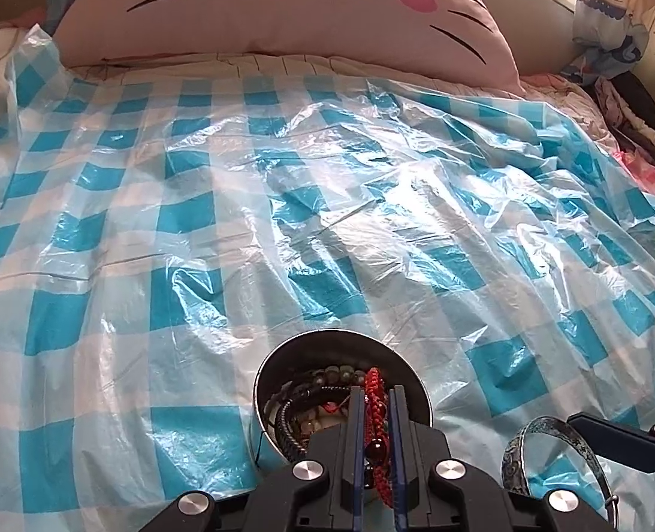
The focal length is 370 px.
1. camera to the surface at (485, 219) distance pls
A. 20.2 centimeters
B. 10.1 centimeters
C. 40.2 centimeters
C
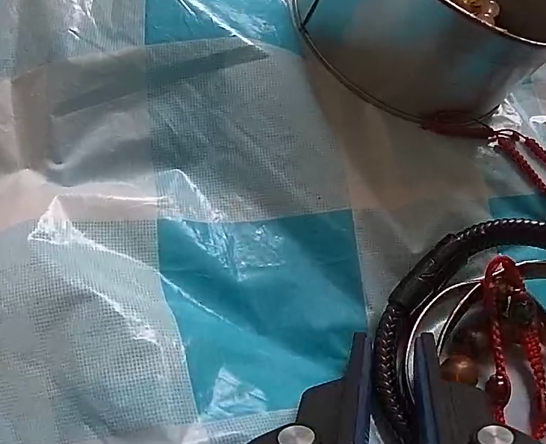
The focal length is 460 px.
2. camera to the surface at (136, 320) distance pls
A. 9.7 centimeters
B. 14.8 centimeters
A
